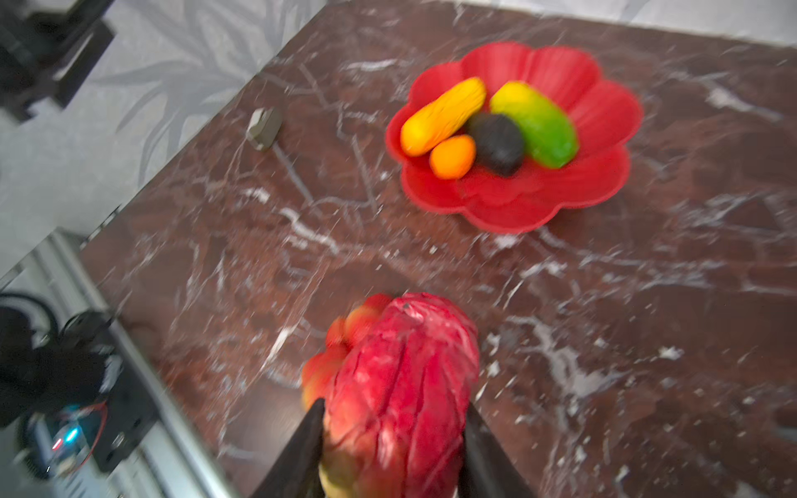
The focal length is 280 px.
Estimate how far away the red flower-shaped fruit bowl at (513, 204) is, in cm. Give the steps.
True size ~ 24.8 cm
Edges: (401, 180), (627, 90)
Size in pixels = sqrt((627 - 401)**2 + (180 - 90)**2) = 243 px
Depth = focal length * true size / size in pixels = 280 * 24.8 / 243 = 28.6 cm
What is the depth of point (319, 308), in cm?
32.1
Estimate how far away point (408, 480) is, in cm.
6.7
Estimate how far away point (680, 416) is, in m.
0.220
